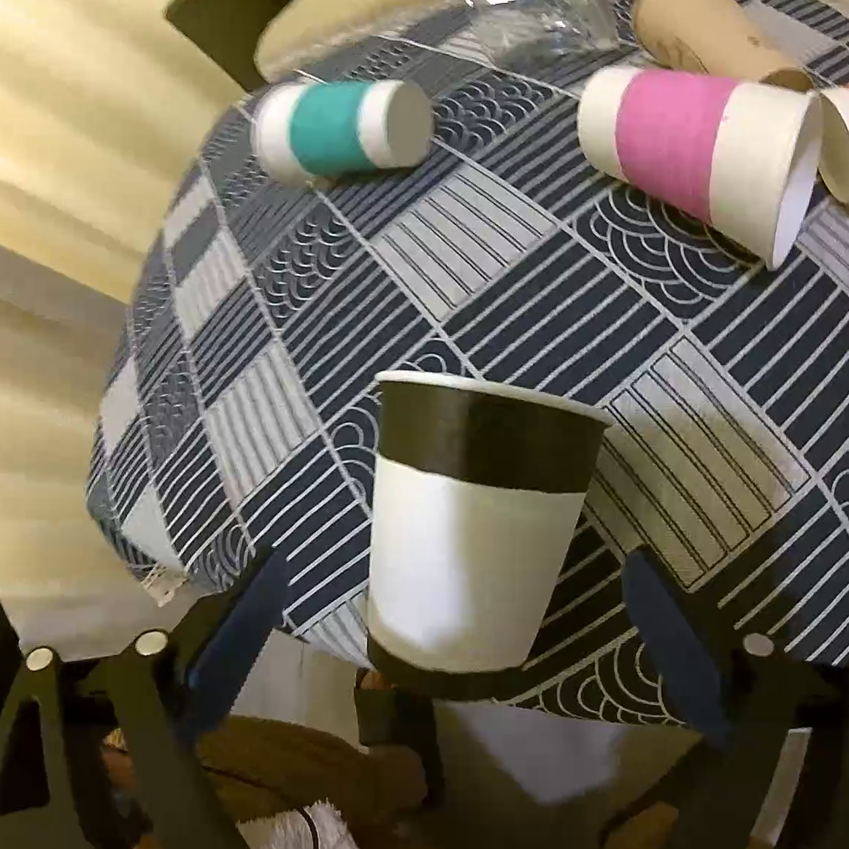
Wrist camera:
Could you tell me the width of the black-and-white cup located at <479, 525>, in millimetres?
58 mm

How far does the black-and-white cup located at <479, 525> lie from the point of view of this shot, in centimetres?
11.1 cm

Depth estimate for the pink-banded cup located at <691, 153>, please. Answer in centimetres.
11.6 cm

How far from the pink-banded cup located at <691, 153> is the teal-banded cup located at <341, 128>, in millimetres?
178 mm

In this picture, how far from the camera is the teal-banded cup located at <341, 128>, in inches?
7.8 in

